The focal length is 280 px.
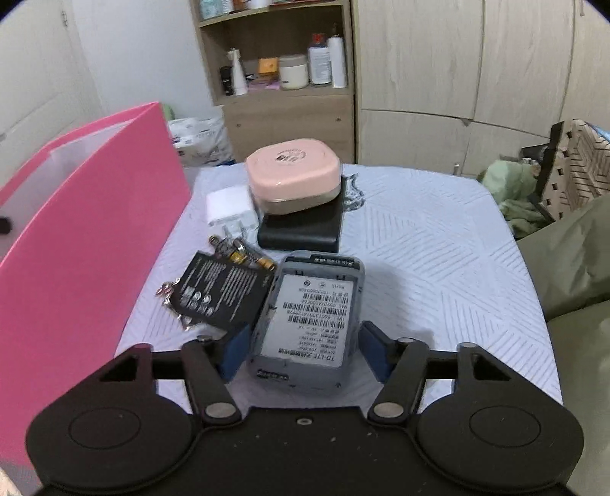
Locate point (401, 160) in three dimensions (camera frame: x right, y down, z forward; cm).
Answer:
(33.8, -36.0, 90.2)

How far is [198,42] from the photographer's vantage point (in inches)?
26.59

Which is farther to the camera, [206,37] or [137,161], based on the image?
[206,37]

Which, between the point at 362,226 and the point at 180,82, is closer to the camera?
the point at 362,226

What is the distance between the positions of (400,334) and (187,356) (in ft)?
0.409

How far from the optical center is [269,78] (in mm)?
865

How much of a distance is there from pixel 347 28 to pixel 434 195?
29.12 inches

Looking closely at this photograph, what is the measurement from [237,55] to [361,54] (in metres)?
0.424

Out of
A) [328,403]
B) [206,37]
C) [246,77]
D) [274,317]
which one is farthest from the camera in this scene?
[246,77]

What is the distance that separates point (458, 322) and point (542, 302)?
286 mm

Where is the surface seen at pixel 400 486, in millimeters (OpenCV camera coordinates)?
(17, 38, 35)

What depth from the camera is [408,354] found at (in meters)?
0.084

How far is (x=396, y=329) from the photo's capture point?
16.4 centimetres

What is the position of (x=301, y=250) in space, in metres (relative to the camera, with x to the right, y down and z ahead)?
(-0.002, -0.010, 0.199)

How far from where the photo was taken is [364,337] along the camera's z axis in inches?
4.72

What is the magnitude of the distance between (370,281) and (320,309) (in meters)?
0.044

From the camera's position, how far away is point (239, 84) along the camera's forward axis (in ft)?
2.751

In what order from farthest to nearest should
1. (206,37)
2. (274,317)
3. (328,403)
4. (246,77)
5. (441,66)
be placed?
(246,77)
(206,37)
(441,66)
(274,317)
(328,403)

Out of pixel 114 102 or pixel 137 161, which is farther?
pixel 114 102

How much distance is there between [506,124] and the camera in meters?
0.690

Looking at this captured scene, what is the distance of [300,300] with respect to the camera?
17.4 centimetres

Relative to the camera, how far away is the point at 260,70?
2.804 ft

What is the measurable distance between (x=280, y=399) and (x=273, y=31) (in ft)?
3.955
